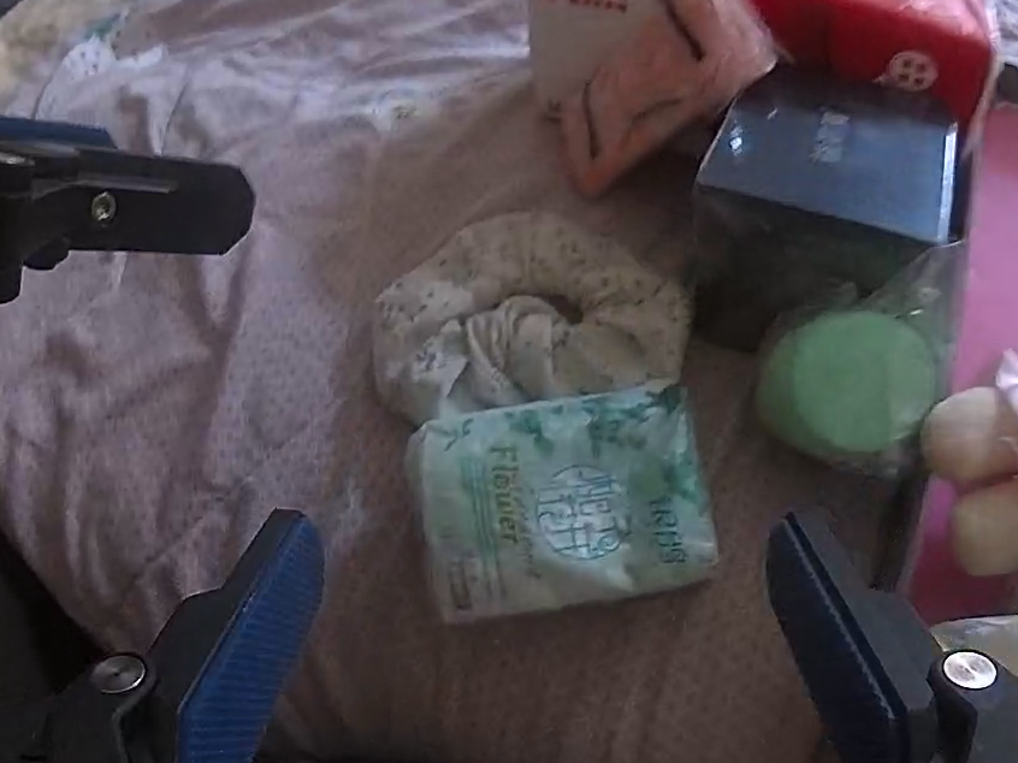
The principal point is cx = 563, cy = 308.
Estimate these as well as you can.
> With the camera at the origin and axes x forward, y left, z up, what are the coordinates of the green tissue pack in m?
(0.188, -0.004, -0.045)
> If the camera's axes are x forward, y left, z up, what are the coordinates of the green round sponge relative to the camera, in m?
(0.185, -0.078, -0.016)
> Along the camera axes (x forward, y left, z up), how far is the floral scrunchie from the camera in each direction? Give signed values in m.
(0.227, 0.006, 0.001)
